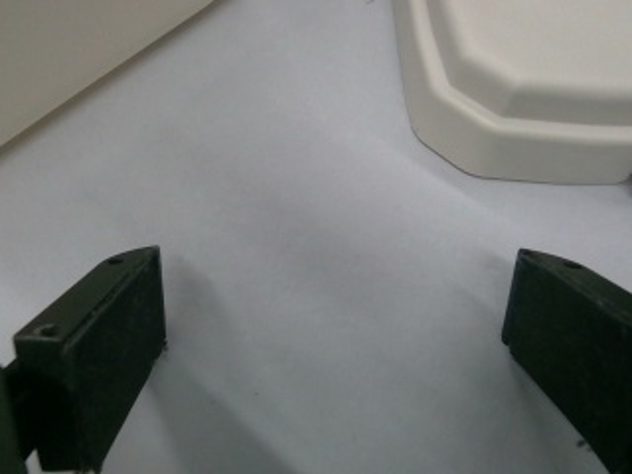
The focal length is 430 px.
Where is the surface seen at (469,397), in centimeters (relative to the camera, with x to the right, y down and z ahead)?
(3.3, 3.5, 9.5)

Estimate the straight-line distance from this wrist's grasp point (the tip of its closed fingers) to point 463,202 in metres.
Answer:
0.041

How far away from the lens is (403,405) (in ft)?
0.309

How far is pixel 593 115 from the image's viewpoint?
4.24 inches

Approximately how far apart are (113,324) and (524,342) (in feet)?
0.239

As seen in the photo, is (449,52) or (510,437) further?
(449,52)

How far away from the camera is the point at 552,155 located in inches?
4.49

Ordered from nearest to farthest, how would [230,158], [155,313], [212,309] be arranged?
[155,313] < [212,309] < [230,158]

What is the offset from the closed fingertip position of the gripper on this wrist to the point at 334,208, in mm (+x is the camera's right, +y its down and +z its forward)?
(3, -14, 5)

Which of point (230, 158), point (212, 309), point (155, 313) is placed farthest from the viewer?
point (230, 158)

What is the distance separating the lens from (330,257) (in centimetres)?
11.0

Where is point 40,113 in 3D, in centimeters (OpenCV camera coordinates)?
(-8.3, -3.7, 12.3)

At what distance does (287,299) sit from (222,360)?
21mm

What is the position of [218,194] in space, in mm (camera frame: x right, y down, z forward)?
(-27, -12, 118)

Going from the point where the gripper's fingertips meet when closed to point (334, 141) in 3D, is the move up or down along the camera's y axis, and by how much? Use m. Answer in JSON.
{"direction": "up", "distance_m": 0.035}

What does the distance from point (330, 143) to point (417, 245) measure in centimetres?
4.0

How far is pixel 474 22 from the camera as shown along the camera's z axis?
0.113m

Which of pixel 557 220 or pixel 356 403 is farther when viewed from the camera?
pixel 557 220

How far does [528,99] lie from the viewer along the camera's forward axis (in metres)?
0.106

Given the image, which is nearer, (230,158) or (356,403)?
(356,403)

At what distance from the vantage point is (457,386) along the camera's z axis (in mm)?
96

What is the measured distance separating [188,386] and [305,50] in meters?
0.113

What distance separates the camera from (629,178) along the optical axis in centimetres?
12.4

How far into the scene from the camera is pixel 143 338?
0.076 metres

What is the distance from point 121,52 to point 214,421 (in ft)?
0.380

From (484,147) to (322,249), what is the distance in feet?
0.164

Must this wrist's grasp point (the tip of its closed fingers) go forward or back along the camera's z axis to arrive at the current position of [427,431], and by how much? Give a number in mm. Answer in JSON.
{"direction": "back", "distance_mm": 21}
